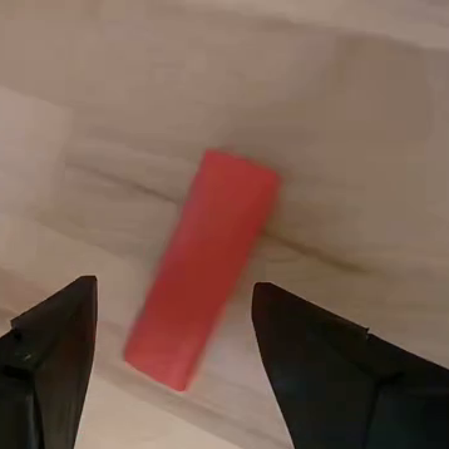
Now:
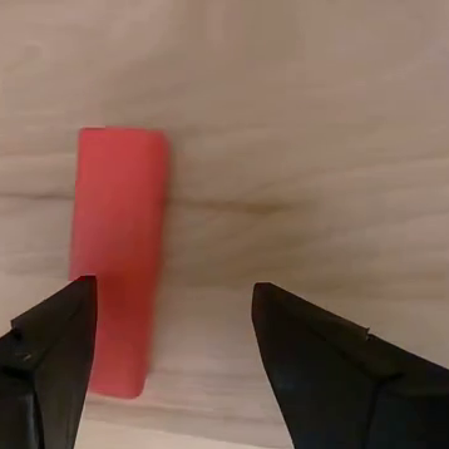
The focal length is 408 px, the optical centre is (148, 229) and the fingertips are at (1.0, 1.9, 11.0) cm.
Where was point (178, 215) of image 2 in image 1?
[267, 246]
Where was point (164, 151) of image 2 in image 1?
[274, 189]
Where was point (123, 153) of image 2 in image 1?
[238, 179]
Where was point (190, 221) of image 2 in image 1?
[275, 254]
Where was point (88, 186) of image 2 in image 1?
[200, 201]
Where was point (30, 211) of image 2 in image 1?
[133, 199]
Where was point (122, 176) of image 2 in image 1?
[233, 201]
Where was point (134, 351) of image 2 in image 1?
[191, 353]
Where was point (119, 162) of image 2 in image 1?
[234, 189]
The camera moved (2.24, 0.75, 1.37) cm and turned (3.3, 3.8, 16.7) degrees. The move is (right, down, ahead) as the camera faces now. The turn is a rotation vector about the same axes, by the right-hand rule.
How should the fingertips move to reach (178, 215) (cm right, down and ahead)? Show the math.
In image 1: (267, 246)
Lens distortion: small
With the camera's turn undone = (267, 246) rotated by (-3.3, -3.8, -16.7) degrees = (242, 238)
Shift in x = 242 − 178 = 64 px
Pixels from centre = 242 − 148 = 94 px
Depth = (focal length × move right − pixels from centre × move ahead) / shift = (408 × 2.24 − 94 × 1.37) / 64 = (913.92 − 128.78) / 64 = 785.14 / 64 = 12.3 cm
Right of the camera = (x − centre x) × depth / focal length = (178 − 148) × 12.3 / 408 = 0.9 cm
Down from the camera = (y − centre y) × depth / focal length = (215 − 229) × 12.3 / 408 = -0.4 cm
From the fingertips = (right, down, depth) − fingertips = (0.9, -0.4, 12.3) − (1.0, 1.9, 11.0) = (-0.1, -2.3, 1.3) cm
Between the fingers? no
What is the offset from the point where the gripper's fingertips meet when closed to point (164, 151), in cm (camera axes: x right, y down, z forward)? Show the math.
In image 1: (274, 189)
Lens distortion: small
With the camera's turn undone = (274, 189) rotated by (-3.3, -3.8, -16.7) degrees = (232, 183)
Shift in x = 232 − 164 = 68 px
Pixels from centre = 232 − 148 = 84 px
Depth = (focal length × move right − pixels from centre × move ahead) / shift = (408 × 2.24 − 84 × 1.37) / 68 = (913.92 − 115.08) / 68 = 798.84 / 68 = 11.7 cm
Right of the camera = (x − centre x) × depth / focal length = (164 − 148) × 11.7 / 408 = 0.5 cm
Down from the camera = (y − centre y) × depth / focal length = (151 − 229) × 11.7 / 408 = -2.2 cm
From the fingertips = (right, down, depth) − fingertips = (0.5, -2.2, 11.7) − (1.0, 1.9, 11.0) = (-0.5, -4.1, 0.7) cm
Between the fingers? no
